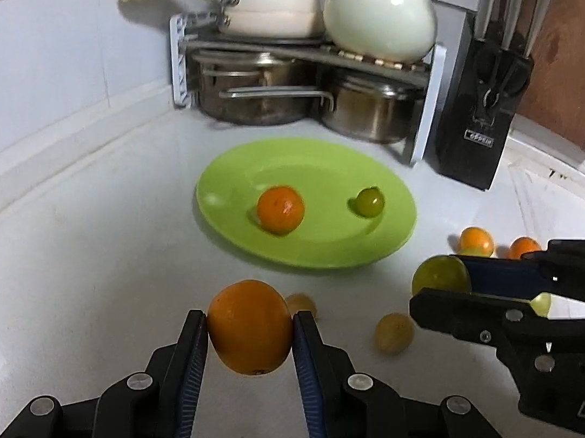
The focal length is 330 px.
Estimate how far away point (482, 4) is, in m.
0.228
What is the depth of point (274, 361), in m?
0.110
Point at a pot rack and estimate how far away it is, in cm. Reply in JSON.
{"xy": [191, 31], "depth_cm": 46.2}
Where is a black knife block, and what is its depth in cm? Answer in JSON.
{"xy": [470, 133], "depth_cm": 34.8}
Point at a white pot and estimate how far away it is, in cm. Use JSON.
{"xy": [377, 11], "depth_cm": 30.2}
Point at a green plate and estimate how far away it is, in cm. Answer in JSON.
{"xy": [329, 174], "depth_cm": 37.2}
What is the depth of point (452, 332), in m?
0.105
